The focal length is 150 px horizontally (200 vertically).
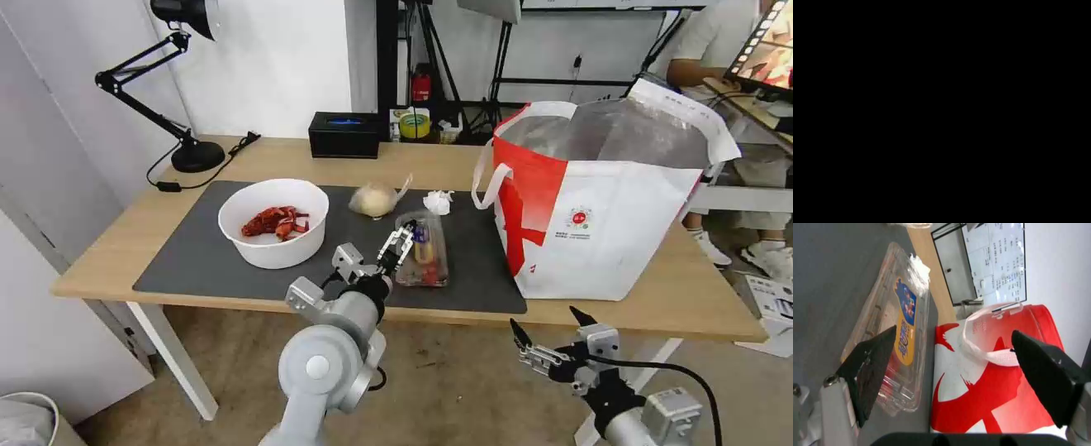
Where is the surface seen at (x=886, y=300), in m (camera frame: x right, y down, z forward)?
(-0.097, -0.046, 0.265)

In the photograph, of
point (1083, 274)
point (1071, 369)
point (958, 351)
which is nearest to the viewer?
point (1071, 369)

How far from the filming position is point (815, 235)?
6.51 inches

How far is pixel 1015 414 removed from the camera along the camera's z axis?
0.876 ft

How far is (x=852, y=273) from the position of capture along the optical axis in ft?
0.675

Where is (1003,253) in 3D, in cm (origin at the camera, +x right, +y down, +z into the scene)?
(116.4, -116.2, 283.1)

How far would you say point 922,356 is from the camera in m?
0.359

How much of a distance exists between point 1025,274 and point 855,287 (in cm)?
329.1

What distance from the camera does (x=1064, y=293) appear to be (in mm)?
2864

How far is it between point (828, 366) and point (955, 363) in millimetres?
248

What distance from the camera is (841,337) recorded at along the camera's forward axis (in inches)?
6.87

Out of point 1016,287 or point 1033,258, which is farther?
point 1016,287

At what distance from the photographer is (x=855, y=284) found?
20.8cm

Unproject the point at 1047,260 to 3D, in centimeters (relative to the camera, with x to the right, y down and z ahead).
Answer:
(189.8, -100.0, 267.9)

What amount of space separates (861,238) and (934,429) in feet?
0.973

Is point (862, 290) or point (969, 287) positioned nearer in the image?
point (862, 290)

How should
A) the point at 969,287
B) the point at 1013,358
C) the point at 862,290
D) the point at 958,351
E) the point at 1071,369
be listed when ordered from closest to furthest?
the point at 1071,369, the point at 862,290, the point at 1013,358, the point at 958,351, the point at 969,287

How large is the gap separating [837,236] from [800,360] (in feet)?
0.415

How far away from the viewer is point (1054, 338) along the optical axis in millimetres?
257

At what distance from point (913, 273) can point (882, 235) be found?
0.104 m

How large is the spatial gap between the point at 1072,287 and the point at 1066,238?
71.5 centimetres

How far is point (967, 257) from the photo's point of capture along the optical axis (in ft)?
10.121

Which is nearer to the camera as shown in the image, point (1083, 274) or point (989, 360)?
point (989, 360)
